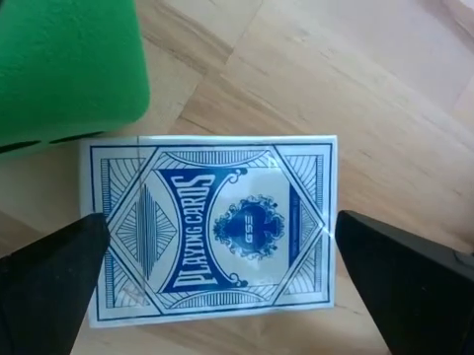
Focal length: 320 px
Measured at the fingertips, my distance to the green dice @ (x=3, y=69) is 8 centimeters.
